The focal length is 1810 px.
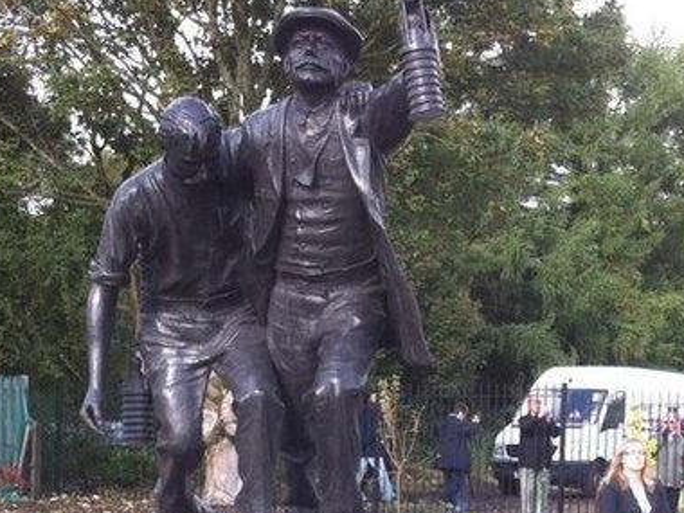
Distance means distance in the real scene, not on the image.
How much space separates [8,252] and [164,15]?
22.3 feet

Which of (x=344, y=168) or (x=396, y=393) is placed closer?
(x=344, y=168)

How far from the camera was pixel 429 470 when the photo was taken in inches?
894

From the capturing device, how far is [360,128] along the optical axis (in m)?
7.43

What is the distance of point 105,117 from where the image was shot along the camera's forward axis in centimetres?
2268

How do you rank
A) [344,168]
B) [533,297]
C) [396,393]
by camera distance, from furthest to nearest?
[533,297]
[396,393]
[344,168]

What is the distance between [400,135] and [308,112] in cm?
41

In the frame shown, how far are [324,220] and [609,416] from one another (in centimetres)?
1616

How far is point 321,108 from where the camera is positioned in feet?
24.8

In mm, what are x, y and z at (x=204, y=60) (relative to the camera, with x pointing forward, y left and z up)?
(22935, 1743, 2483)

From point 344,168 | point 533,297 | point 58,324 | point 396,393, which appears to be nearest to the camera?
point 344,168

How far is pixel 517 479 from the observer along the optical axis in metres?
23.4

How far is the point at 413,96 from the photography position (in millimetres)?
7000

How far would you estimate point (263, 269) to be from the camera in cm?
768

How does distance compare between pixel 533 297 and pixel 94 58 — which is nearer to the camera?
pixel 94 58

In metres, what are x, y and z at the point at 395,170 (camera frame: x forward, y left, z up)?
(22.34, -0.65, 1.06)

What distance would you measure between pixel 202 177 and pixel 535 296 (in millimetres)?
35643

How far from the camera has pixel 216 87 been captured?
2286 centimetres

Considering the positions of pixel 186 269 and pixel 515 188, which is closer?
pixel 186 269

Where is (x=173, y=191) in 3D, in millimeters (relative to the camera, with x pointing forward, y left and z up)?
(7797, 724, 279)

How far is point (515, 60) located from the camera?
25130mm

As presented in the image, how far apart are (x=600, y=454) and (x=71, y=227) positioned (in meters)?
9.09

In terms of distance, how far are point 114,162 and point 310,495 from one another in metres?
18.4
